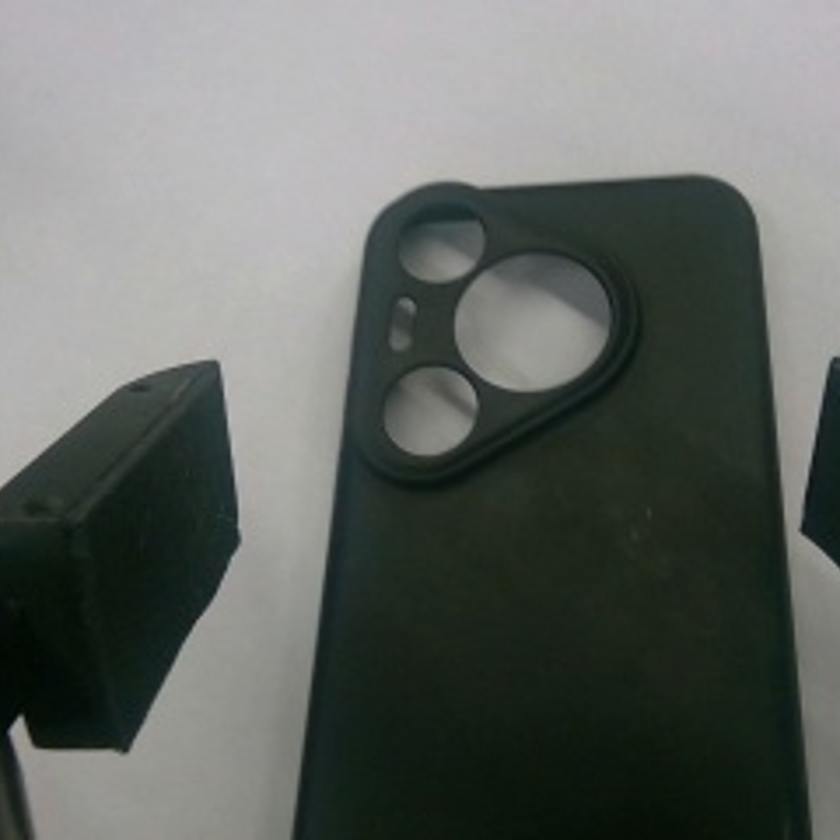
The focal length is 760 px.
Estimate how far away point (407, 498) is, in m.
0.133
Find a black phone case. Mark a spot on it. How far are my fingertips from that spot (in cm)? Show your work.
Where the fingertips would meet: pixel (528, 463), depth ≈ 11.2 cm
Black phone case: pixel (554, 698), depth ≈ 11.7 cm
Ahead = object depth - fingertip depth = 11.7 - 11.2 = 0.5 cm
Right of the fingertips ≈ 0.5 cm
Down from the fingertips ≈ 3.7 cm
Total distance = sqrt(ahead^2 + right^2 + down^2) = sqrt(0.5^2 + 0.5^2 + 3.7^2) = 3.8 cm
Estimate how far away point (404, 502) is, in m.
0.133
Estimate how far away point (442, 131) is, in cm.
17.7
